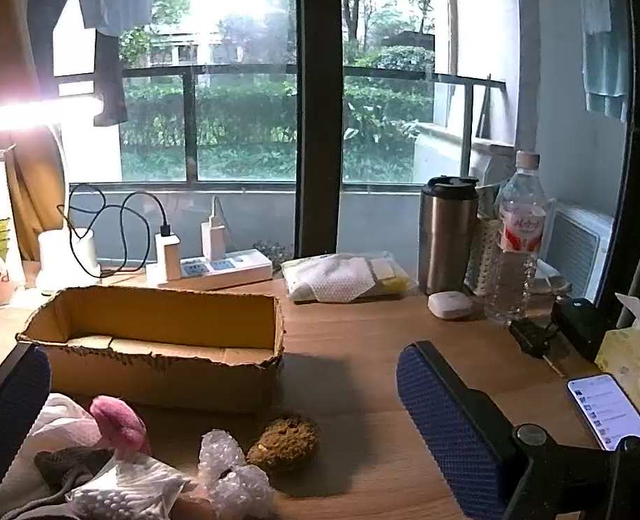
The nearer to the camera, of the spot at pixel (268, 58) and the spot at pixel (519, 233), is the spot at pixel (519, 233).
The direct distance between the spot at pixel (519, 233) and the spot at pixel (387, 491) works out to 13.7 inches.
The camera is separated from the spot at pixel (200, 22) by 26.1 inches.
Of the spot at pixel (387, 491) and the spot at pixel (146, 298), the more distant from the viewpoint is the spot at pixel (146, 298).
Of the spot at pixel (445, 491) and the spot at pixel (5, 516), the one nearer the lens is the spot at pixel (5, 516).
